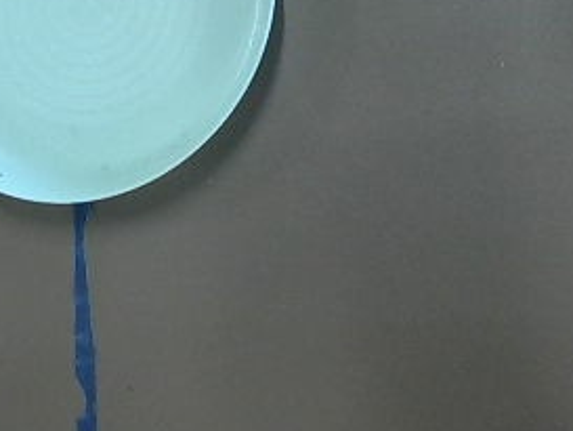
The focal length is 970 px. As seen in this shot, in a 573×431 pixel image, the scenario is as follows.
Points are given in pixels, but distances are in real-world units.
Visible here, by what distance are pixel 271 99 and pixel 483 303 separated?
0.126 metres

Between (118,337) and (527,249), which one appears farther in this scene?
(118,337)

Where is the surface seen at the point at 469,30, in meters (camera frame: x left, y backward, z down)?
(-0.078, -0.405, -0.079)

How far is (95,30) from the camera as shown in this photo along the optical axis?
17.61 inches

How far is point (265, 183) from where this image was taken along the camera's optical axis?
42.6cm

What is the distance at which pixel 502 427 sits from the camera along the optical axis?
39.7cm

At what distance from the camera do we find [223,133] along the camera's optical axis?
0.432m

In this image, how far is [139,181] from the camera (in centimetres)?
42.3

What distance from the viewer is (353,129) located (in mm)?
417

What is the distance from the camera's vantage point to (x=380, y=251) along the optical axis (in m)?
0.412

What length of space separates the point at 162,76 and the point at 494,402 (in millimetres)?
200

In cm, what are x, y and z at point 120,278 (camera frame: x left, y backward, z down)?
(7.3, -44.1, 2.7)

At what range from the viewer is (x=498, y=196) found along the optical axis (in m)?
0.400

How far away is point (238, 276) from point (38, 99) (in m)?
0.125

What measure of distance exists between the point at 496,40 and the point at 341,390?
0.160m

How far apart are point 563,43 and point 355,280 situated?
0.435ft

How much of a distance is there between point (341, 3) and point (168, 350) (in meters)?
0.169

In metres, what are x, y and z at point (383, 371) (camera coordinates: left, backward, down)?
(-0.040, -0.410, 0.064)

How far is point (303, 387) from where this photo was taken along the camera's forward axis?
0.418 meters

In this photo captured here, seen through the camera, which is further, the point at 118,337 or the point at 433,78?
the point at 118,337
